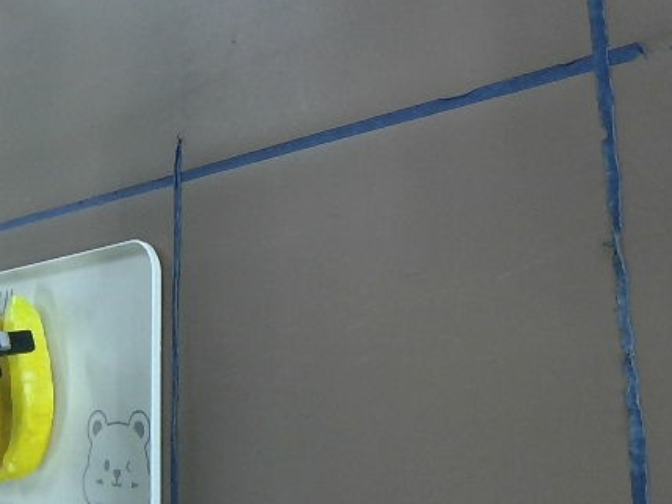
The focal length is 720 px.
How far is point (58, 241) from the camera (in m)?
0.780
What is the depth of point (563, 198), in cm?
43.2
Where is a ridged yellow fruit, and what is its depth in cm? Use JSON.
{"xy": [33, 396], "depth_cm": 71.8}
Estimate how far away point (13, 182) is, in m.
0.859
